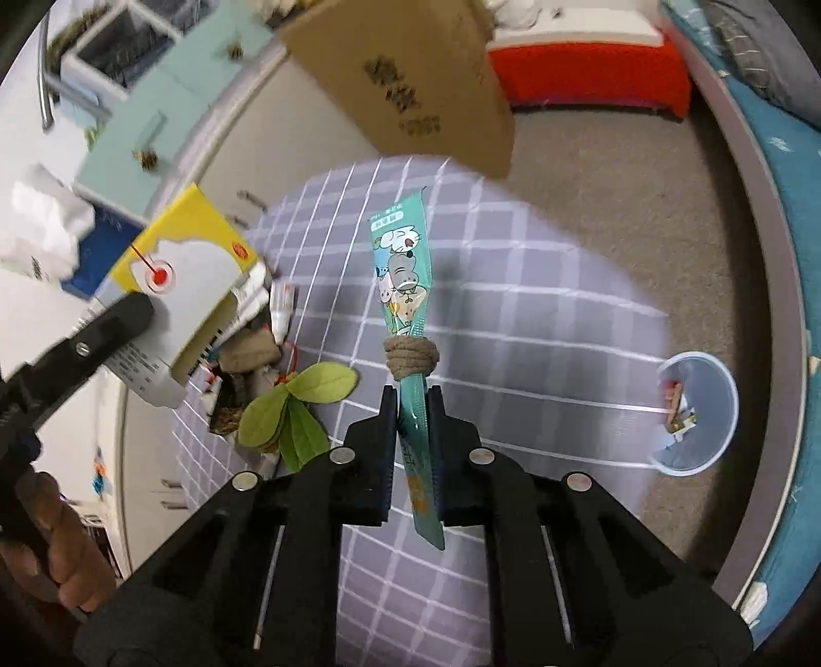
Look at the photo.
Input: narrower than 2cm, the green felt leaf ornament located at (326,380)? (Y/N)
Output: N
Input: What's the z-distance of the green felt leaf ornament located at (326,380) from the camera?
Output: Its depth is about 24cm.
